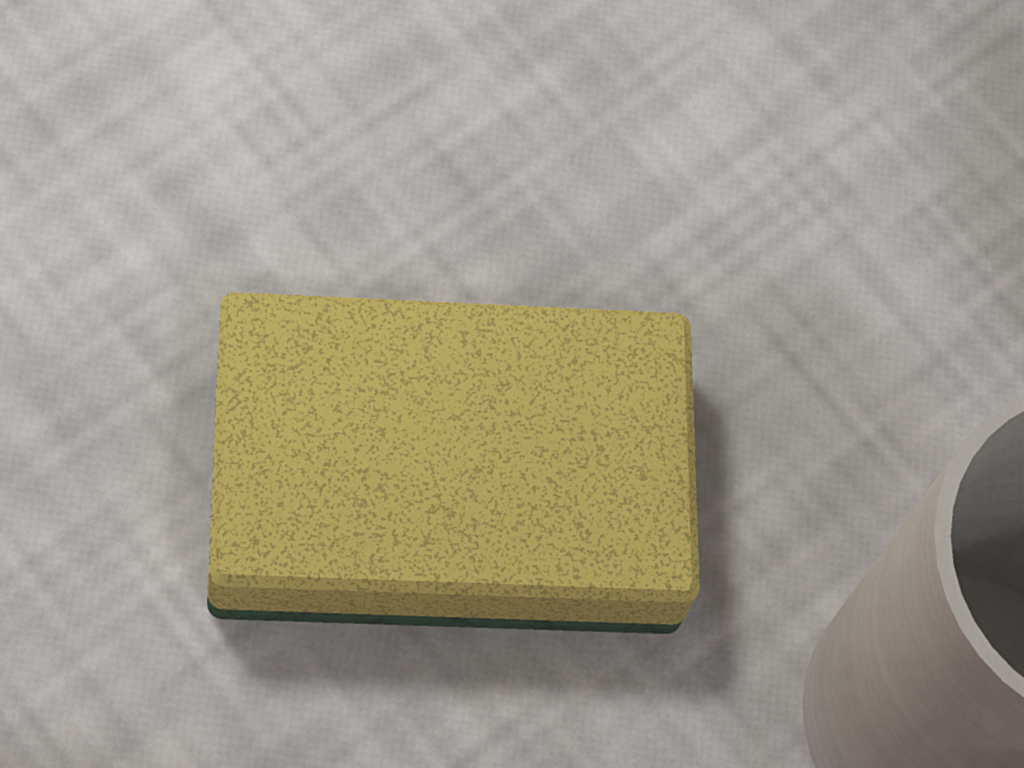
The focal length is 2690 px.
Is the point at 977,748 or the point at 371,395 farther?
the point at 371,395

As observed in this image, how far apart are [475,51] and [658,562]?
0.143 meters

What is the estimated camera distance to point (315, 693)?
576mm

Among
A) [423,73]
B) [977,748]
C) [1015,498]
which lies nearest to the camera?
[977,748]

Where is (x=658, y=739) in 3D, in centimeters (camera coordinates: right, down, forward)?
(3.2, 7.7, 58.1)

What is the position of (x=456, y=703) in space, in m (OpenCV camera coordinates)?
(-0.012, 0.069, 0.578)

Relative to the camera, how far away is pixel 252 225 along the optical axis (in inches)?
24.29

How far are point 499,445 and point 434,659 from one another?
0.049 metres

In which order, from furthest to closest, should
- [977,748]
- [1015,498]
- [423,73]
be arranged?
[423,73], [1015,498], [977,748]

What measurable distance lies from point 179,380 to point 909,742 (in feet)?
0.599

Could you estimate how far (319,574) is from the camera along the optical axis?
56.0 centimetres

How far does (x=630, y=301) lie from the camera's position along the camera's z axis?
62.1 cm

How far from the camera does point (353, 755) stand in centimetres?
57.1

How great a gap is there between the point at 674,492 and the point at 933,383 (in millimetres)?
81

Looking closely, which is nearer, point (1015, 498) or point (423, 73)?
point (1015, 498)

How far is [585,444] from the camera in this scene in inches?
22.76

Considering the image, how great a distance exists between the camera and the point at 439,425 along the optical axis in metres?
0.576

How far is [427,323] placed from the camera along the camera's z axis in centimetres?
58.5

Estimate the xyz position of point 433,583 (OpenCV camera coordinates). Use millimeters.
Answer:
(-16, 42, 562)

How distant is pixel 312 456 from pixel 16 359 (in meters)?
0.076

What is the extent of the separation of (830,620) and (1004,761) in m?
0.095

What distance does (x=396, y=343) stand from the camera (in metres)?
0.582

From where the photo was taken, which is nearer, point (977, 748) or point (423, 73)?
point (977, 748)
